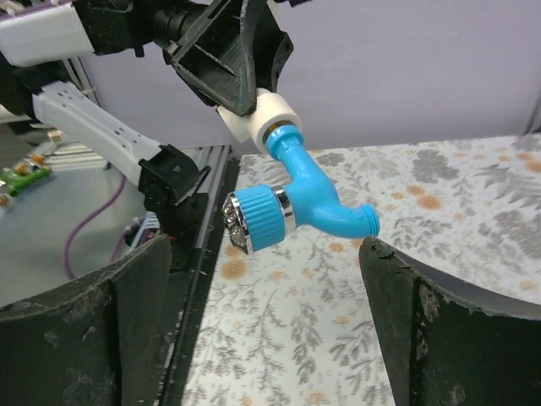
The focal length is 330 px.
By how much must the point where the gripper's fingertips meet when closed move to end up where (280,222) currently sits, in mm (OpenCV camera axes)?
(8, -8, 38)

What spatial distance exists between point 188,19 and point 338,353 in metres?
0.392

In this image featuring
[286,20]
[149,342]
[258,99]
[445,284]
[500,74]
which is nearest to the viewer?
[445,284]

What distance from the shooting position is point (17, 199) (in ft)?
2.445

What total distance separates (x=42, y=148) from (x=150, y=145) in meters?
0.633

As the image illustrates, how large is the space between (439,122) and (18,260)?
917mm

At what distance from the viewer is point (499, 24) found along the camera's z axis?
2.126 feet

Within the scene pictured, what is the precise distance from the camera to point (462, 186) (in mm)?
600

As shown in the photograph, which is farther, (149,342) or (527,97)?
(527,97)

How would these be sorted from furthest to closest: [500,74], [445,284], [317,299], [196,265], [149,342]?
[500,74], [196,265], [317,299], [149,342], [445,284]

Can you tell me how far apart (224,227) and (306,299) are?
21.3cm

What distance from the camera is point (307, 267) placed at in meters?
0.493

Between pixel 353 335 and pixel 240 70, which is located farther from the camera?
pixel 353 335

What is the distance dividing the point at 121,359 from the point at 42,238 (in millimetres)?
650

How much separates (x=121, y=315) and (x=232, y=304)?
0.373 metres

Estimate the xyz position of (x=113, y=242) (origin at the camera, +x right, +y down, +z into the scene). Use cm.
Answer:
(-27.6, 6.8, 58.6)

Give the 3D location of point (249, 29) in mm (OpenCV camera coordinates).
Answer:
(-15, -140, 263)

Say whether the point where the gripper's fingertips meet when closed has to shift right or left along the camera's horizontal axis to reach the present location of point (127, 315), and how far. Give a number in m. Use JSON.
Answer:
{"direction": "left", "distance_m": 0.042}

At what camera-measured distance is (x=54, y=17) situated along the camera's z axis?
374mm

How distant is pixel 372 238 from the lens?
137 millimetres

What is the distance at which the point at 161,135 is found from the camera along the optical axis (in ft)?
2.741

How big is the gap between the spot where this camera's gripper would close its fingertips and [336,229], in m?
0.059

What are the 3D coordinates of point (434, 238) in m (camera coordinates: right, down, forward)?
(0.255, 0.052, 0.509)

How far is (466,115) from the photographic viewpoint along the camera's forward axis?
2.502 ft

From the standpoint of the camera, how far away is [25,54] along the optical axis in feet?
1.412

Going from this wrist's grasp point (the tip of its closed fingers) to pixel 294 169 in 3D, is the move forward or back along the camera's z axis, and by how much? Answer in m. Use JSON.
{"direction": "forward", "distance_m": 0.065}
